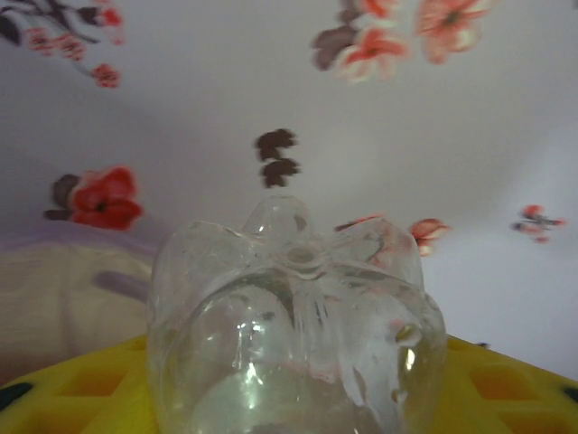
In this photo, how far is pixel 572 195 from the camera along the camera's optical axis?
400 mm

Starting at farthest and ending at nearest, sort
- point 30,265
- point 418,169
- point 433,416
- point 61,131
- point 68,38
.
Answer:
point 418,169 → point 61,131 → point 68,38 → point 30,265 → point 433,416

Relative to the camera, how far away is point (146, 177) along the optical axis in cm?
35.9

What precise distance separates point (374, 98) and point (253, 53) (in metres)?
0.115

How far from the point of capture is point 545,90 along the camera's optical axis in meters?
0.327

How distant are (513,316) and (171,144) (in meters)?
0.537

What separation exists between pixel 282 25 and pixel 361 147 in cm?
13.4

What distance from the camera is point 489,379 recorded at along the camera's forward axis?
70 millimetres

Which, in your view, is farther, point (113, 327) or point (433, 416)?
point (113, 327)

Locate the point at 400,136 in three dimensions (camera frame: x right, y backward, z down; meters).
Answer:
(0.109, -0.347, -0.079)

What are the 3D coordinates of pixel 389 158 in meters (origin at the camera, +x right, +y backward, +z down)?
(0.103, -0.362, -0.059)

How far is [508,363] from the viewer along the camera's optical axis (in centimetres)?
7.2

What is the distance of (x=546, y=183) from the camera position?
1.274ft

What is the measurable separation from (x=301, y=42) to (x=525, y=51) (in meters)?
0.196

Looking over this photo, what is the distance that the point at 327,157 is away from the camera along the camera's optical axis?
357 mm

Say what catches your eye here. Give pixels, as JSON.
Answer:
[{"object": "clear bottle", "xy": [299, 334]}]

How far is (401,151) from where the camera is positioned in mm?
357

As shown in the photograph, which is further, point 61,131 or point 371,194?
point 371,194
